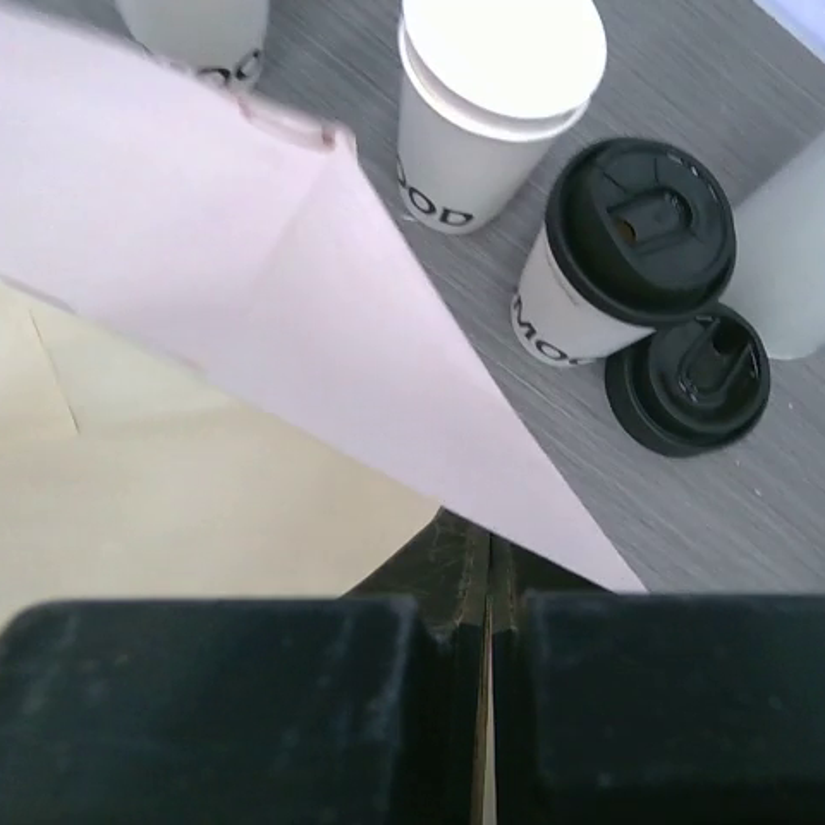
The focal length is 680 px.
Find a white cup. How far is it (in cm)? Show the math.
Location: (212, 38)
Opposite edges: (143, 44), (263, 44)
Span in pixels = 263 - 143 = 120 px
Physical span ≈ 5.7 cm
Depth = focal length · physical span / span in pixels = 680 · 5.7 / 120 = 32.3 cm
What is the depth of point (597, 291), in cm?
28.2
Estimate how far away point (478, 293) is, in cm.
38.4
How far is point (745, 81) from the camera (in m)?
0.486
